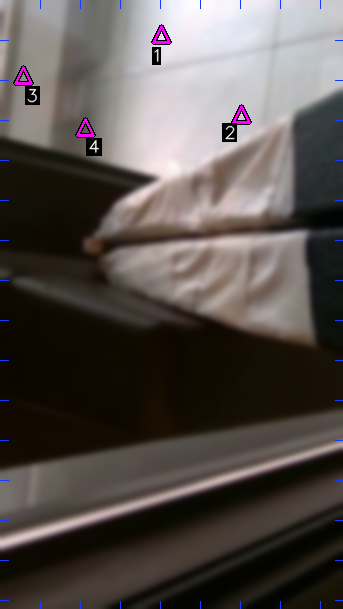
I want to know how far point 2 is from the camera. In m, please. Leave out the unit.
1.38
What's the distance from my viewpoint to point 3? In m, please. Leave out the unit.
1.70
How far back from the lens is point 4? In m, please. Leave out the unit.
1.80
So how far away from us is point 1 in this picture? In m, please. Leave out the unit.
1.57
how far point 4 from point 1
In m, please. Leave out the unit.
0.40
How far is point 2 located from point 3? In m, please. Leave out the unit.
0.77
